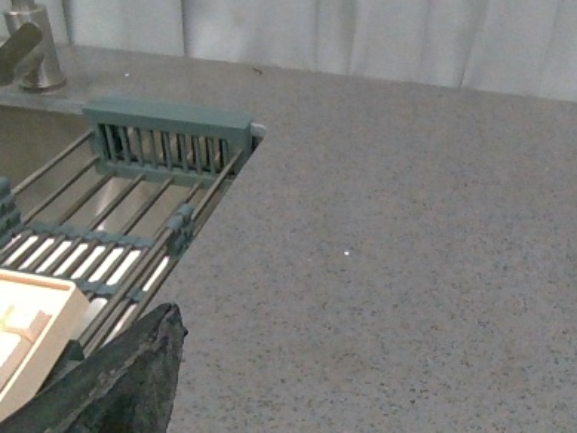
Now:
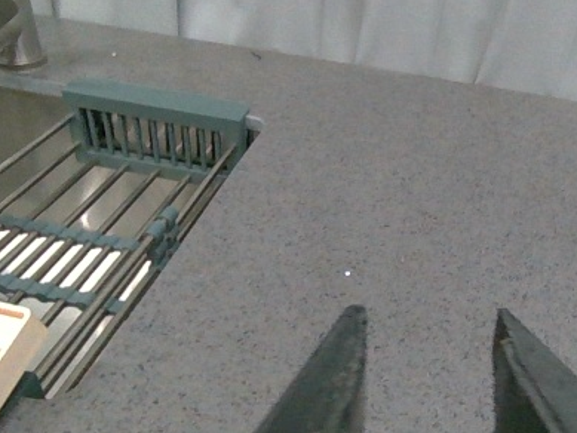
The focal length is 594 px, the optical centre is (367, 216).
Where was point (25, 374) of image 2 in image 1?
[70, 342]
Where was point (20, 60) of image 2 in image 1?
[42, 83]
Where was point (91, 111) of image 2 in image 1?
[109, 126]
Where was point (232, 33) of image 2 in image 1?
[234, 51]
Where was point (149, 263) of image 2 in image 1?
[167, 258]
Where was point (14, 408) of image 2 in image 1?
[62, 368]
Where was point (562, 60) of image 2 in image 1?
[540, 61]
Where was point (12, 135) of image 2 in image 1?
[36, 152]
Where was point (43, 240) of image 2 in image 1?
[70, 243]
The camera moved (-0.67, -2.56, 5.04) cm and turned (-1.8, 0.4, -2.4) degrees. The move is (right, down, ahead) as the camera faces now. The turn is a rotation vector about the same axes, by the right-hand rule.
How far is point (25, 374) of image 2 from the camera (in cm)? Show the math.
In image 1: (70, 342)
Lens distortion: small
With the camera's turn undone = (70, 342) rotated by (1.8, -0.4, 2.4) degrees = (62, 310)
Disparity in y = 310 - 374 = -64 px
Pixels from centre = 310 - 216 = 94 px
Depth = (focal length * move down - pixels from centre * move ahead) / disparity = (594 * (-2.56) - 94 * 5.04) / (-64) = (-1520.64 - 473.76) / (-64) = -1994.4 / (-64) = 31.2 cm
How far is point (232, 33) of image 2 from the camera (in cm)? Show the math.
In image 1: (234, 51)
Lens distortion: small
With the camera's turn undone = (234, 51) rotated by (1.8, -0.4, 2.4) degrees = (236, 25)
Disparity in y = 25 - 33 = -8 px, too small to triangulate
Depth by eye ~ 70.9 cm
